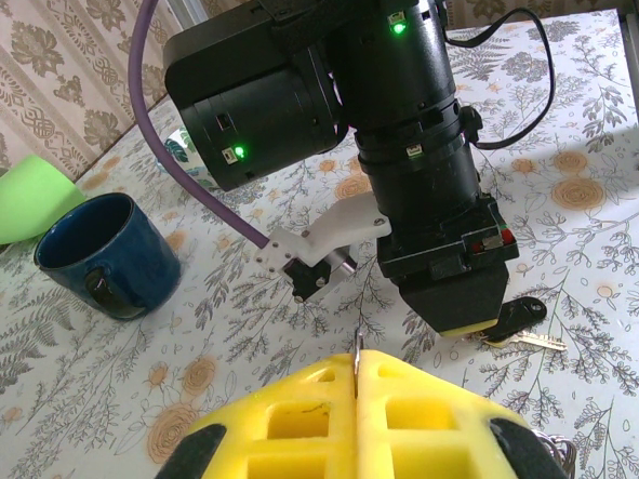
(1) Teleop here — fingers closer to the blue mug or the thin key?
A. the thin key B. the blue mug
Solution: A.
